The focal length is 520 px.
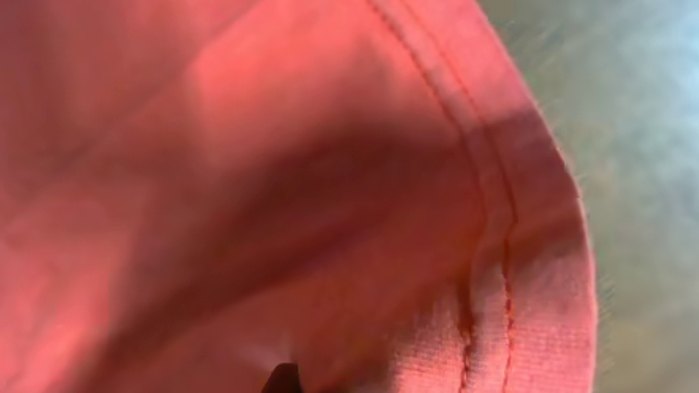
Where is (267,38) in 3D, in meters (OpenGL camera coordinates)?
(-0.021, 0.039, -0.128)

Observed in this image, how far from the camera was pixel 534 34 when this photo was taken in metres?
0.125

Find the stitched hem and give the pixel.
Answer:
(485,236)

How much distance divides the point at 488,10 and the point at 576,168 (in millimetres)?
47

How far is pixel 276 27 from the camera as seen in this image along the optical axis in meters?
0.126

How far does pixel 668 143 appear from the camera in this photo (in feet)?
0.439

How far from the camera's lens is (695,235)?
14.4 cm

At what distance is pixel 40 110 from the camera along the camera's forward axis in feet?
0.481

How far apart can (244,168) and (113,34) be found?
0.165 ft

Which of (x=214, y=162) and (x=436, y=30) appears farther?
(x=214, y=162)

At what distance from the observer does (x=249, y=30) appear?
12.8 cm

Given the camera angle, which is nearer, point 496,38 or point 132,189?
point 496,38

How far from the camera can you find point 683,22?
12.1cm

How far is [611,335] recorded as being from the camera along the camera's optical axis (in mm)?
161

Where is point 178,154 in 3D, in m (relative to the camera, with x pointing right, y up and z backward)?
(-0.050, 0.012, -0.147)

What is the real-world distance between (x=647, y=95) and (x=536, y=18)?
0.109 ft
